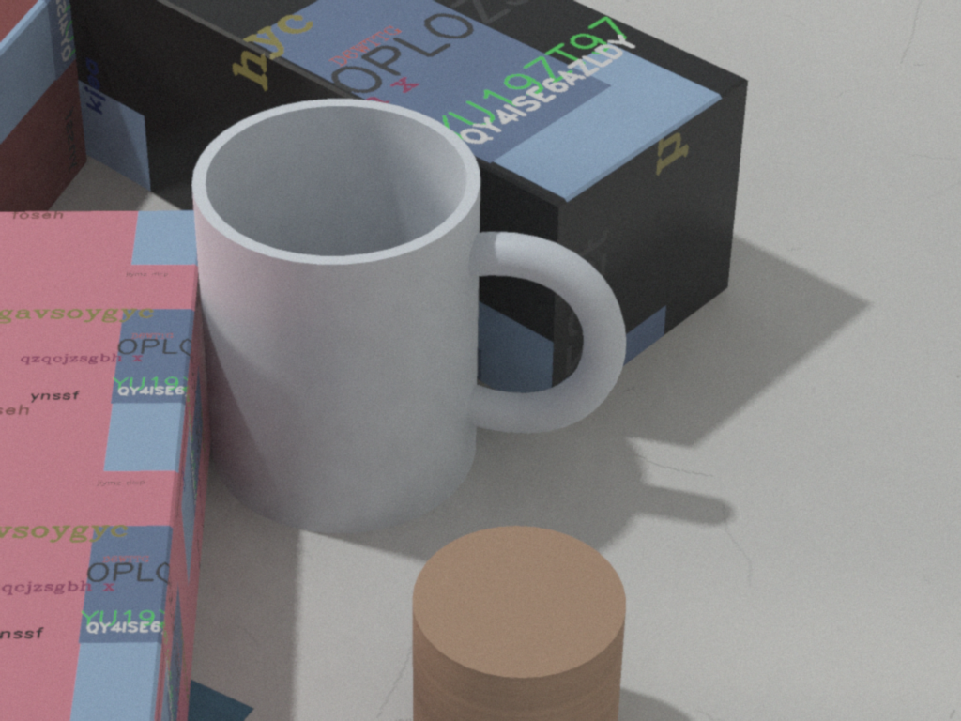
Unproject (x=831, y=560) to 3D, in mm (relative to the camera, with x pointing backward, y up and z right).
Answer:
(-579, -48, 84)

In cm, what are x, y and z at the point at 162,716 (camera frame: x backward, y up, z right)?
(-48.2, -7.1, -6.3)

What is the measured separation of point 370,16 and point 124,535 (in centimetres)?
19.1

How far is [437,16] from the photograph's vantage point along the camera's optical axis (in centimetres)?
63.9

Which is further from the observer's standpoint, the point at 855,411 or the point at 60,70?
the point at 60,70

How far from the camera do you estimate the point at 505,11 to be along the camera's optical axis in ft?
2.104

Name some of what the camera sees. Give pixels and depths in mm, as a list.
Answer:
- box [499, 76]: 617 mm

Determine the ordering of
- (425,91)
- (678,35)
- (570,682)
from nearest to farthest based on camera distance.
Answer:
(570,682) → (425,91) → (678,35)

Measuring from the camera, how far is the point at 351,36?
0.631 meters

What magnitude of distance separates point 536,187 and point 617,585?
112 mm

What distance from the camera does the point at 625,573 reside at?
0.575 metres

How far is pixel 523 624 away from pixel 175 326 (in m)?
0.115

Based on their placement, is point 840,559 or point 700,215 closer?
point 840,559

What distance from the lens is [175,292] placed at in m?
0.568

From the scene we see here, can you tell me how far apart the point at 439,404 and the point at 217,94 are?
12.6 cm

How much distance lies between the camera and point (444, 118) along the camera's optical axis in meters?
0.601

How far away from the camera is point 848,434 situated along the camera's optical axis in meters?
0.615

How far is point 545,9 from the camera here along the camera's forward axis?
64.2 cm
